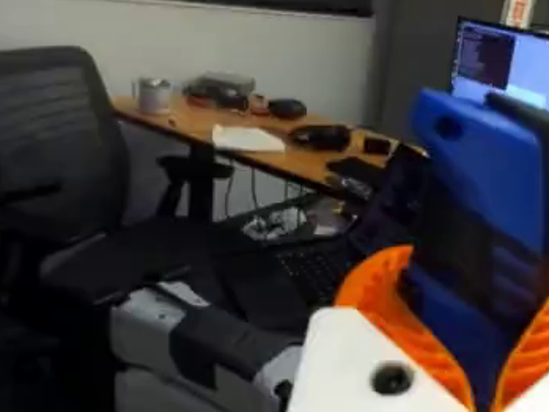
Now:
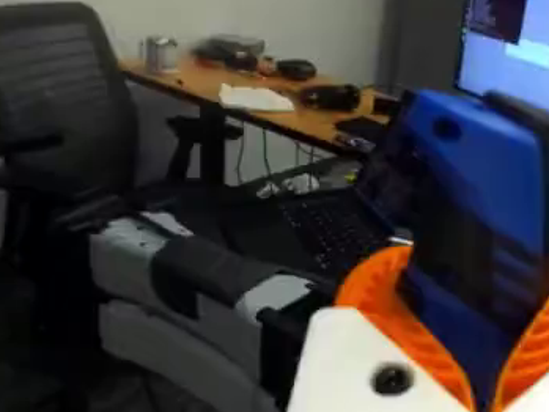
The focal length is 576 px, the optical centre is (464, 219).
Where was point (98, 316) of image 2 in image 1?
[114, 383]
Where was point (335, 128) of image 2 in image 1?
[327, 169]
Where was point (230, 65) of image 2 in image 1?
[221, 104]
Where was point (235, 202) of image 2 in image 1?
[232, 251]
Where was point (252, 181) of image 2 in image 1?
[239, 215]
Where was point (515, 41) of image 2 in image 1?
[502, 86]
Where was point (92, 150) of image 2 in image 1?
[83, 190]
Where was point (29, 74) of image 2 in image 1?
[23, 117]
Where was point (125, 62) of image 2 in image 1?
[117, 103]
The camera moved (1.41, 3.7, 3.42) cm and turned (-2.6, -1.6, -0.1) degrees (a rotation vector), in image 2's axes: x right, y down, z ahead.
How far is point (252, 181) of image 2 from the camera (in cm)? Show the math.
Same point in image 1: (239, 215)
Lens distortion: small
Corrected for the turn = (239, 215) rotated by (2.6, 1.6, 0.1) degrees = (257, 189)
Disparity in y = 189 - 181 = 8 px, too small to triangulate
Depth: about 283.2 cm
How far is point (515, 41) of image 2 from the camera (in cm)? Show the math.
Same point in image 1: (502, 86)
Lens distortion: small
Corrected for the turn = (502, 86) rotated by (2.6, 1.6, 0.1) degrees = (519, 58)
Disparity in y = 58 - 41 = 17 px
Pixels from centre = 58 - 219 = -161 px
Depth = (focal length * move down - pixels from centre * move ahead) / disparity = (576 * 3.7 - (-161) * 3.42) / 17 = (2131.2 - (-550.62)) / 17 = 2681.82 / 17 = 157.8 cm
